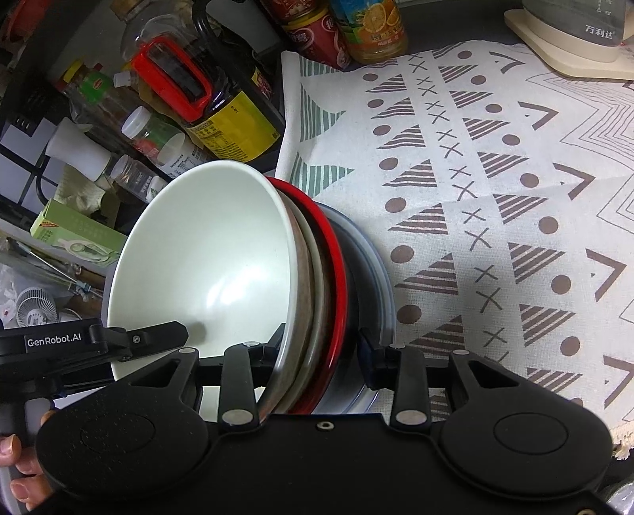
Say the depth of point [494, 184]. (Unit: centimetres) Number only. 20.4
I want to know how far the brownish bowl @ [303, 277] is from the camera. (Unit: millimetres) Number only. 106
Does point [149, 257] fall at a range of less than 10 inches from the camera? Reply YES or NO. YES.
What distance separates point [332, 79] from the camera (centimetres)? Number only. 30.1
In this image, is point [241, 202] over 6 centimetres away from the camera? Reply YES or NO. YES.
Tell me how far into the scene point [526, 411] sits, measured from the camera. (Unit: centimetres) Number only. 5.0
